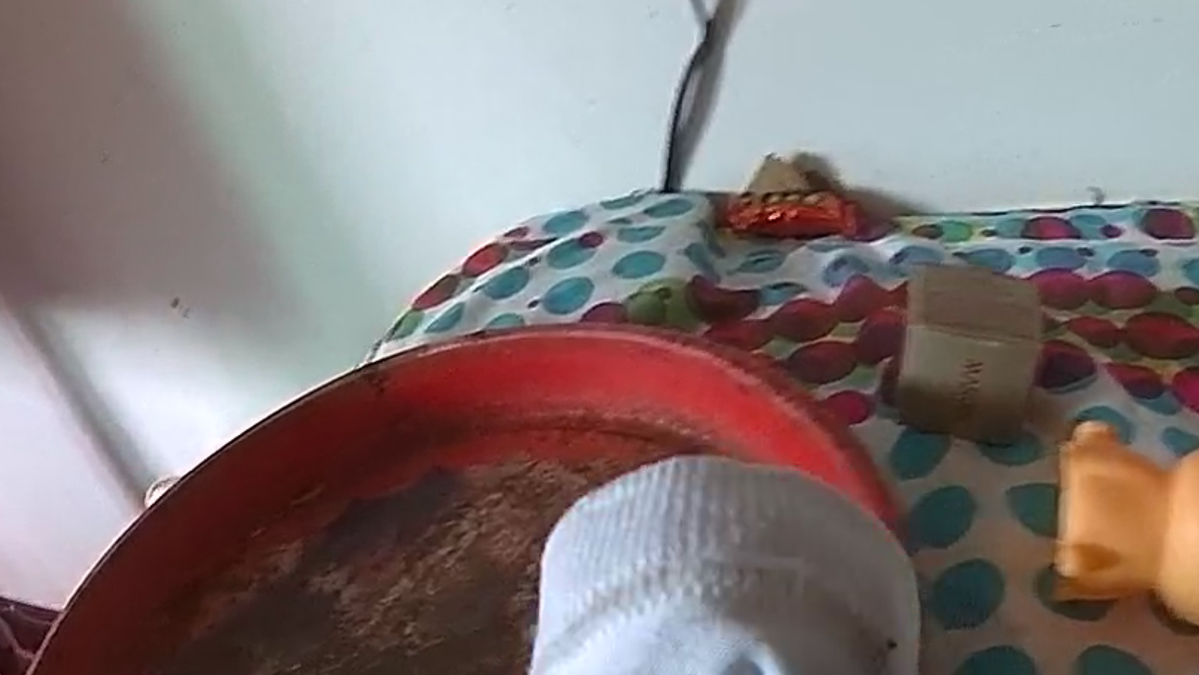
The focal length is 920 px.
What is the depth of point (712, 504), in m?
0.102
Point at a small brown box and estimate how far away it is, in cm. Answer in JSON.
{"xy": [962, 376], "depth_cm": 29.9}
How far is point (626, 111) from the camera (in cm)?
46.5
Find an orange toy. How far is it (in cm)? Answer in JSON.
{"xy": [1193, 541], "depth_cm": 22.0}
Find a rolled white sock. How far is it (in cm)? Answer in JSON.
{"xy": [726, 666], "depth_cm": 8.9}
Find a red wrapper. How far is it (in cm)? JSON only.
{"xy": [785, 213], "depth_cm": 45.5}
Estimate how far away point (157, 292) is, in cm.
64.7
